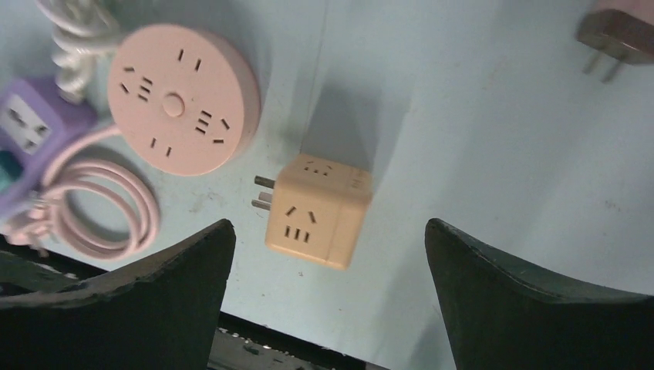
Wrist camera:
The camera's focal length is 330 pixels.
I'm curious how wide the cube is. approx. 5.7 centimeters
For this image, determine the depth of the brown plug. approx. 17.1 centimeters
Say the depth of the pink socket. approx. 22.1 centimeters
